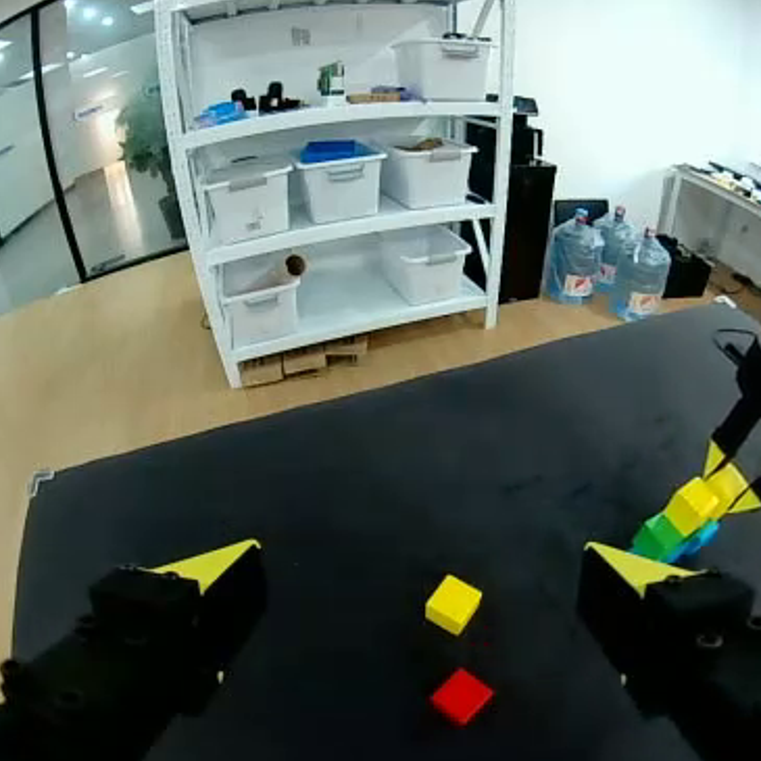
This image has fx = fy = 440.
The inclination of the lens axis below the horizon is 40°.
